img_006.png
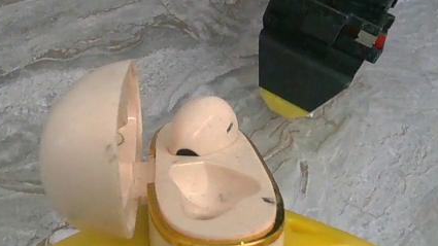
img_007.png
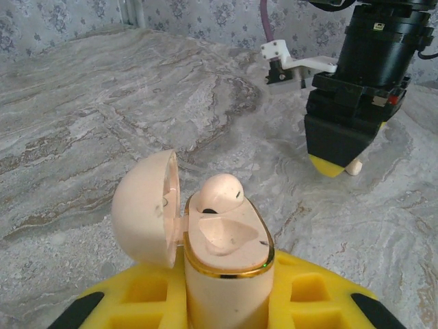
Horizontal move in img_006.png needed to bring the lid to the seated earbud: right.
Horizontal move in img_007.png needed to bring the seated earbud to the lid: left.
